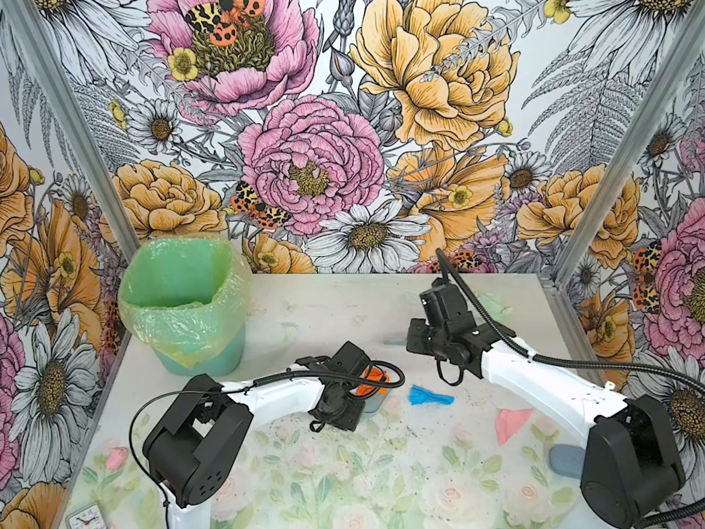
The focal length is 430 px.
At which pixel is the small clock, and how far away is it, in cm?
(87, 525), 79.3 cm
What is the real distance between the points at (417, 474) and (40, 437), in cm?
73.0
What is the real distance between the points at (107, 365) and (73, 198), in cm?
39.5
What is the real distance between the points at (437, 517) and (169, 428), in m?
0.560
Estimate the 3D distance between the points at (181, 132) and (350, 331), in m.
0.600
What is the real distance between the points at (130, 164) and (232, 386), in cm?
71.2
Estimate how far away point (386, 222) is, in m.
1.130
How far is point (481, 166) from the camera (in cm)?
101.9
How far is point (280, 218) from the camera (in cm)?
111.5
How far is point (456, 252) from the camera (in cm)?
122.6
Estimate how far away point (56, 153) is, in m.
0.873
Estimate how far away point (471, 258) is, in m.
1.232
